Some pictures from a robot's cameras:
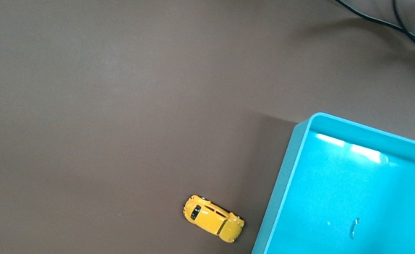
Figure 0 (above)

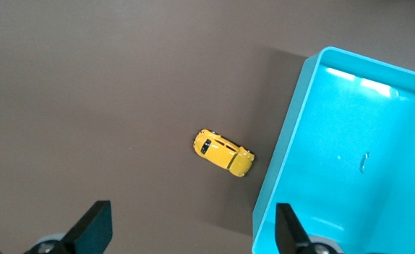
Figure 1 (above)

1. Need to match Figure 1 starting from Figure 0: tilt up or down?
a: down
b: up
a
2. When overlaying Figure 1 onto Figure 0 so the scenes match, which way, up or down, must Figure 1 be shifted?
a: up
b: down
b
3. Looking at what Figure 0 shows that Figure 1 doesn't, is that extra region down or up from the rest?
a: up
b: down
a
